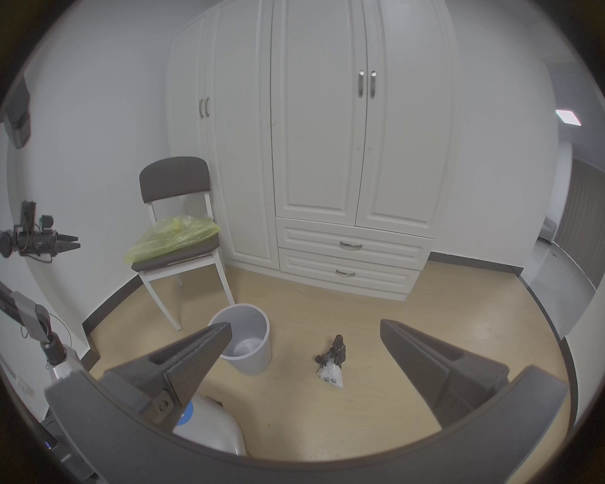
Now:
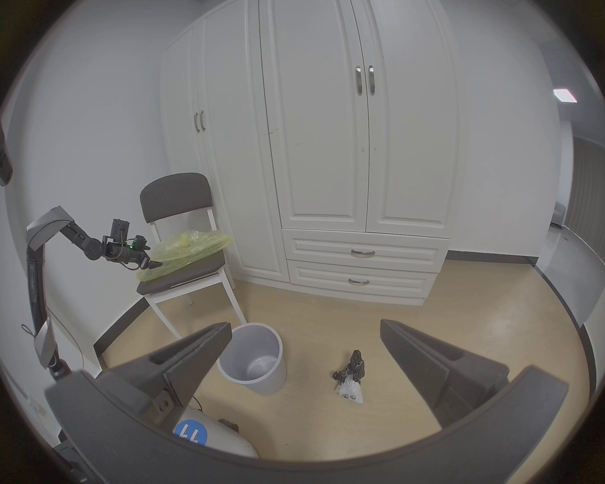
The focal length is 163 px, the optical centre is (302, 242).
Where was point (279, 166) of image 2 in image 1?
[277, 157]
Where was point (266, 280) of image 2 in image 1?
[257, 267]
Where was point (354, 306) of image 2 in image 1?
[339, 297]
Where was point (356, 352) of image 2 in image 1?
[339, 336]
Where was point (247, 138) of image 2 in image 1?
[249, 128]
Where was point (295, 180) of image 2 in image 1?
[292, 171]
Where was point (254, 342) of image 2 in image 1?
[243, 322]
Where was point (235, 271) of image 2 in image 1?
[227, 257]
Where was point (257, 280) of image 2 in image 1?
[248, 266]
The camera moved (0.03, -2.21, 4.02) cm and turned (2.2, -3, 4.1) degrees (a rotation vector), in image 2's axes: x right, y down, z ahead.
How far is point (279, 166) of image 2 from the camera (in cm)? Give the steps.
Match in image 1: (277, 157)
Lens distortion: small
Corrected for the turn = (277, 157) rotated by (-2.2, 3, -4.1) degrees = (280, 167)
Parallax in x = 280 - 279 = 1 px, too small to triangulate
Depth by eye ≈ 66.6 cm
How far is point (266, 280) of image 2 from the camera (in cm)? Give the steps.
Match in image 1: (257, 267)
Lens distortion: small
Corrected for the turn = (257, 267) rotated by (-2.2, 3, -4.1) degrees = (268, 276)
Parallax in y = 276 - 280 = -4 px, too small to triangulate
Depth by eye ≈ 105.5 cm
